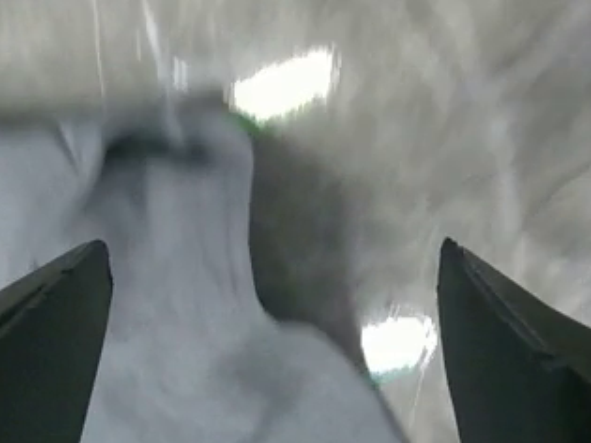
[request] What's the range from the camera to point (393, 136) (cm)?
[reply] Approx. 22.4 centimetres.
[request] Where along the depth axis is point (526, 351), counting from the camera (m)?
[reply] Approx. 0.091 metres.
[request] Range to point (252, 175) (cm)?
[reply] Approx. 24.2 centimetres.
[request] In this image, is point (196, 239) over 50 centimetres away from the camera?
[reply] Nope.
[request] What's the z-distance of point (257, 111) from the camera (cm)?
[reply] Approx. 23.5 centimetres.
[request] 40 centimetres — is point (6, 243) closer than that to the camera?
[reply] Yep.
